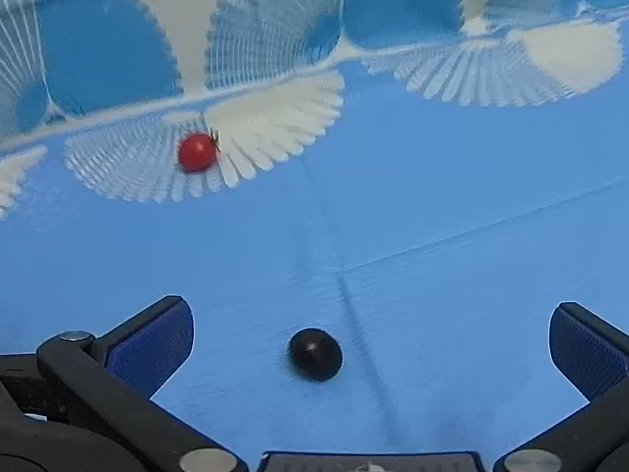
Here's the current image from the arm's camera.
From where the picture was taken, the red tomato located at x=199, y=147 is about 41.1 centimetres away.
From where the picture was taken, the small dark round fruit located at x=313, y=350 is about 25.8 centimetres away.
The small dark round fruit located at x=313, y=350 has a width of 2.8 centimetres.
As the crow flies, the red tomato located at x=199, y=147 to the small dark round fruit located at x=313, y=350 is 21.3 centimetres.
